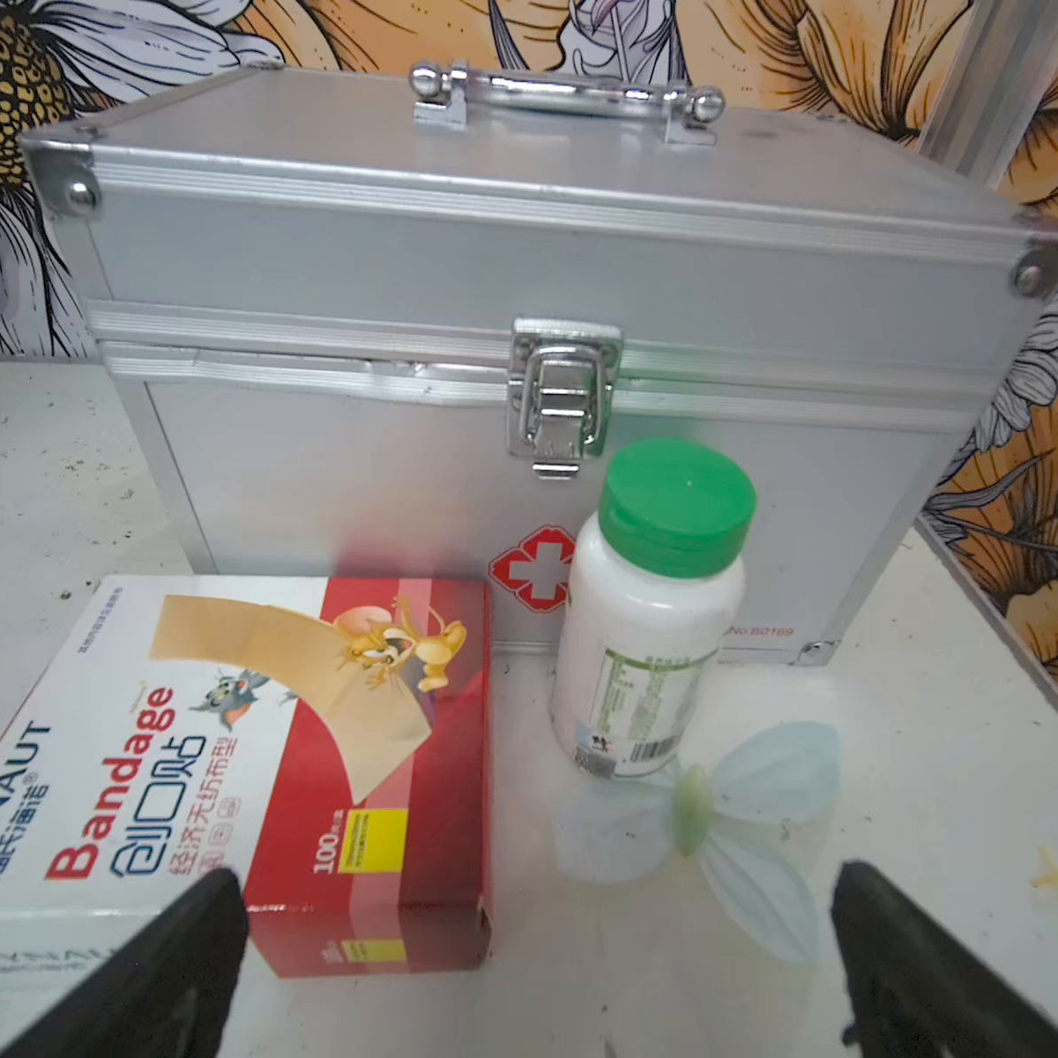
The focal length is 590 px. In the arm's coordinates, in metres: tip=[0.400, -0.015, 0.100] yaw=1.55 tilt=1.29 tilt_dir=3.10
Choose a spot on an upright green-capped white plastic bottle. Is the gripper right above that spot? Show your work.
Upright green-capped white plastic bottle: pixel (651, 632)
Where the gripper would land: (519, 1031)
Error right in the image: about 0.030 m
Error up in the image: about 0.068 m
Image right, in the arm's axes = (cos(yaw), sin(yaw)) = (cos(1.55), sin(1.55)) = (0.021, 1.000)
Image up, in the arm's axes = (-sin(yaw), cos(yaw)) = (-1.000, 0.021)
Move = error right * image right + error up * image up = 0.030 * (0.021, 1.000) + 0.068 * (-1.000, 0.021) = (-0.067, 0.031) m
Target = tip + move = (0.400, -0.015) + (-0.067, 0.031) = (0.333, 0.016) m
Length of the move = sqrt((-0.067)^2 + 0.031^2) = 0.074 m
Lined up (within 0.02 m)? 0.074 >= 0.02, so no
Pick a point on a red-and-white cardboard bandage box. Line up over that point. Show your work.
Red-and-white cardboard bandage box: pixel (219, 760)
Where the gripper would land: (519, 1031)
Error right in the image: about -0.083 m
Error up in the image: about 0.045 m
Image right, in the arm's axes = (cos(yaw), sin(yaw)) = (cos(1.55), sin(1.55)) = (0.021, 1.000)
Image up, in the arm's axes = (-sin(yaw), cos(yaw)) = (-1.000, 0.021)
Move = error right * image right + error up * image up = -0.083 * (0.021, 1.000) + 0.045 * (-1.000, 0.021) = (-0.047, -0.082) m
Target = tip + move = (0.400, -0.015) + (-0.047, -0.082) = (0.353, -0.097) m
Length of the move = sqrt((-0.047)^2 + (-0.082)^2) = 0.095 m
Lined up already (within 0.02 m)? 0.095 >= 0.02, so no
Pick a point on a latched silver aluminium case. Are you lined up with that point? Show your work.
Latched silver aluminium case: pixel (532, 240)
Where the gripper would land: (519, 1031)
Error right in the image: about -0.006 m (measured parallel to the ground, though from here the point appears right of the landing spot)
Error up in the image: about 0.119 m
Image right, in the arm's axes = (cos(yaw), sin(yaw)) = (cos(1.55), sin(1.55)) = (0.021, 1.000)
Image up, in the arm's axes = (-sin(yaw), cos(yaw)) = (-1.000, 0.021)
Move = error right * image right + error up * image up = -0.006 * (0.021, 1.000) + 0.119 * (-1.000, 0.021) = (-0.119, -0.004) m
Target = tip + move = (0.400, -0.015) + (-0.119, -0.004) = (0.281, -0.019) m
Length of the move = sqrt((-0.119)^2 + (-0.004)^2) = 0.119 m
Lined up (within 0.02 m)? 0.119 >= 0.02, so no
